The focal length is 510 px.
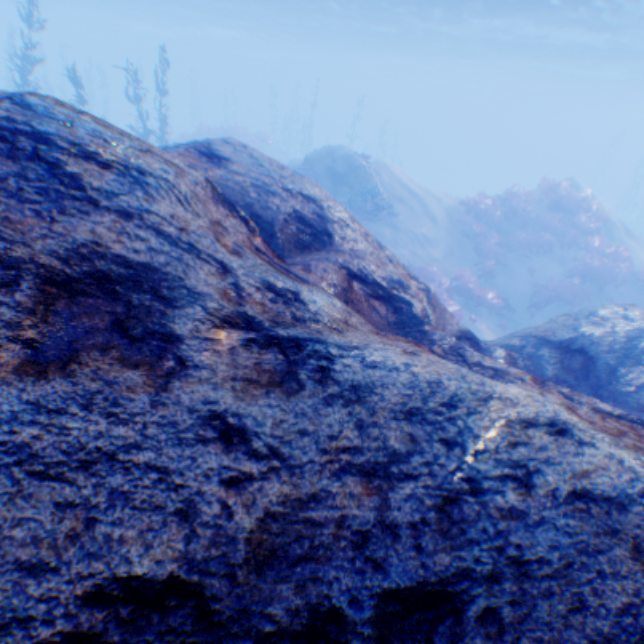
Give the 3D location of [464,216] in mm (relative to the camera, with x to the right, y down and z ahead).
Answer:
(6040, -4394, 21468)

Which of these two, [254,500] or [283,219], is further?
[283,219]

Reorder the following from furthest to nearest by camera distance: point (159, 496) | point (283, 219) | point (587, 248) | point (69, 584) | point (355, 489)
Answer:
point (587, 248), point (283, 219), point (355, 489), point (159, 496), point (69, 584)

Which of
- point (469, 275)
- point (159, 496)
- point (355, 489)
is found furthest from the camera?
point (469, 275)

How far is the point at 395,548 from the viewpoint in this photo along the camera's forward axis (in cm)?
231

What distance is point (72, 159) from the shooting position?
3.23m

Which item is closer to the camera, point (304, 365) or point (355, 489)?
point (355, 489)

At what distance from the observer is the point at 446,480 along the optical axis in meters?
2.55

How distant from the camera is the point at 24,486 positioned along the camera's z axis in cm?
204

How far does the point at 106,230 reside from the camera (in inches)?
116

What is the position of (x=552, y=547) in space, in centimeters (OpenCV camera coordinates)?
(109, 107, 232)

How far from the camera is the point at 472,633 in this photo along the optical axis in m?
2.13

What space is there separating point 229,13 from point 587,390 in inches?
1844

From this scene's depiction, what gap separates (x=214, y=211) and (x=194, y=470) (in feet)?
7.06

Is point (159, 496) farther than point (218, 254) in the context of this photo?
No

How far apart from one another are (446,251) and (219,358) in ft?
61.4

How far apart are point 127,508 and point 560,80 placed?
63606 millimetres

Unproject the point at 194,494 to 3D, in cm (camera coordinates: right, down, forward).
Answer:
(-56, 76, 224)

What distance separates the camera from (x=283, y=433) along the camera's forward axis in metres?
2.59

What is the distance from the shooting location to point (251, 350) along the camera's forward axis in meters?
2.86

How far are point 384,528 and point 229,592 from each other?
0.74 metres

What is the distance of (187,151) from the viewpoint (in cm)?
552

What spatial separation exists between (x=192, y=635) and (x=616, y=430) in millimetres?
2978
